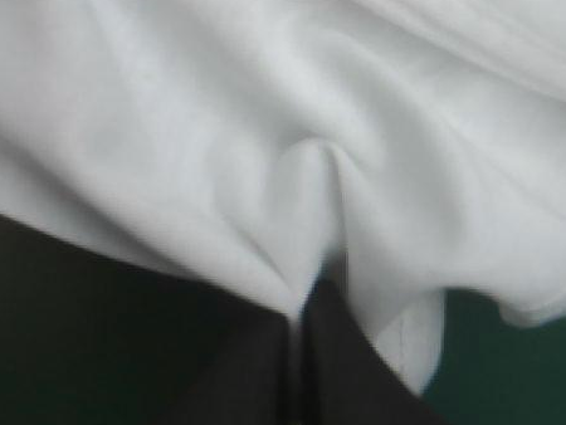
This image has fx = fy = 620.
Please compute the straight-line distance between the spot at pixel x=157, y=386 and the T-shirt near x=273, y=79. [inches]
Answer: 3.2in
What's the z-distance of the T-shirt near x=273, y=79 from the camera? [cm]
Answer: 11.5cm
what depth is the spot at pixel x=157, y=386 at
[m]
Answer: 0.155m
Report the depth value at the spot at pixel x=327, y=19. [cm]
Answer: 11.7cm
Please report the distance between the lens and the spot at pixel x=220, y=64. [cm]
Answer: 11.6cm
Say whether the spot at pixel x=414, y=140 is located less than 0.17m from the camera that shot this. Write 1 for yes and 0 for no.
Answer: 1
